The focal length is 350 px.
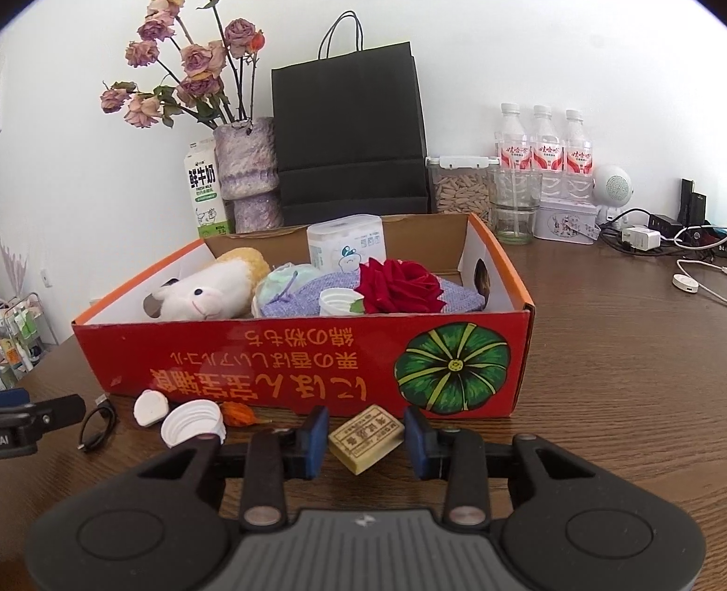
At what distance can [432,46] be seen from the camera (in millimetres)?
514

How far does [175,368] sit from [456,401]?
0.571 feet

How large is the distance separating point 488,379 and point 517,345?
0.024 metres

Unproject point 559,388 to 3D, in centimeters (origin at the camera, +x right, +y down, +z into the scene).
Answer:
(12.8, 5.8, 19.4)

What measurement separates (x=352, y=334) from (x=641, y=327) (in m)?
0.271

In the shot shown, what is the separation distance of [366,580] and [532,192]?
1.748 feet

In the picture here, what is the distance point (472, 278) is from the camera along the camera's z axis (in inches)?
11.95

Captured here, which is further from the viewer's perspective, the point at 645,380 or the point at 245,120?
the point at 245,120

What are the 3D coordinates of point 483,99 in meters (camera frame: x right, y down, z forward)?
(0.215, -0.364, 0.537)

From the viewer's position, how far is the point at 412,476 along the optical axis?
15.4cm

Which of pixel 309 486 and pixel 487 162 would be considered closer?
pixel 309 486

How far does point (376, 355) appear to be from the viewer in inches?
6.69

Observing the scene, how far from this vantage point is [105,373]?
22.1 cm

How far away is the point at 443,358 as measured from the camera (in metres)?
0.166

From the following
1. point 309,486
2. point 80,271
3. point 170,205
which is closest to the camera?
point 309,486

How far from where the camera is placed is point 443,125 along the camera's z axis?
0.578m

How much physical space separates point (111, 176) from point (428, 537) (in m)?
1.133

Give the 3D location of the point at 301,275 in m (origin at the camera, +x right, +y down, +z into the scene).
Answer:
(-0.048, -0.016, 0.267)

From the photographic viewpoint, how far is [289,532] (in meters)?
0.047

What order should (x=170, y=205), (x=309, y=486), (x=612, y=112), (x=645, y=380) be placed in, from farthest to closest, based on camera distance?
(x=170, y=205) > (x=612, y=112) > (x=645, y=380) > (x=309, y=486)

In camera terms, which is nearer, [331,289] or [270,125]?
[331,289]

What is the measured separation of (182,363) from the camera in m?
0.195

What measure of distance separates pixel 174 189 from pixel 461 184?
68.2cm
